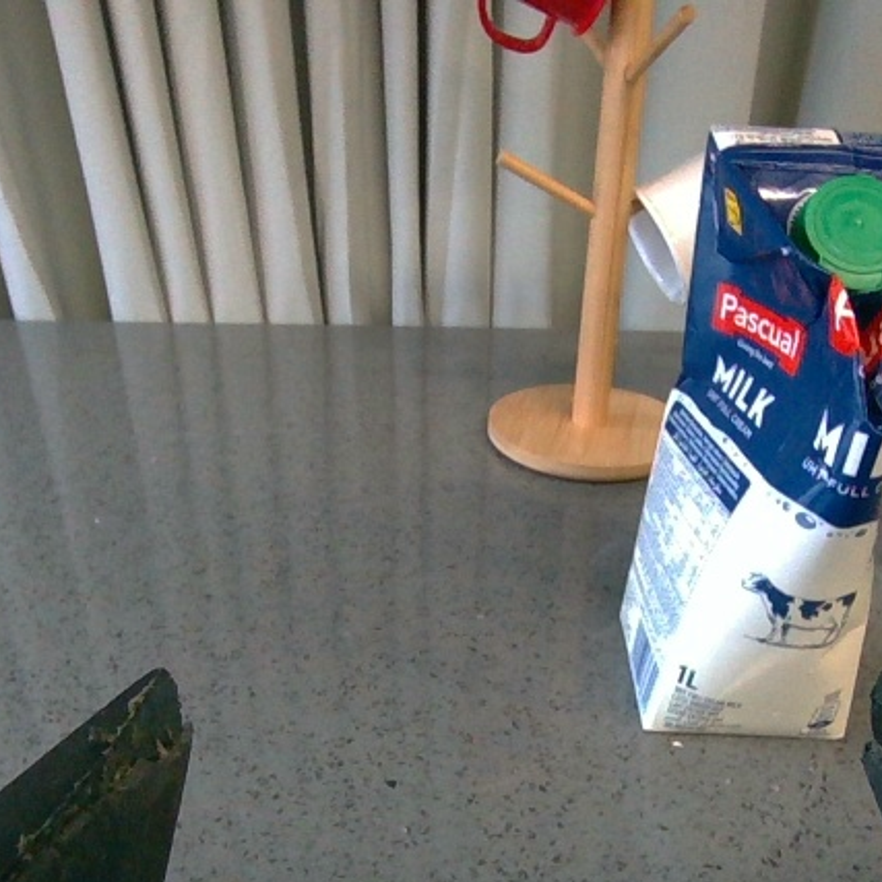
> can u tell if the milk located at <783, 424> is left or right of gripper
I'm going with right.
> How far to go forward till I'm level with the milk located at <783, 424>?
It's 14.2 centimeters.
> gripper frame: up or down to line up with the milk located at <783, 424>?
Shift down.
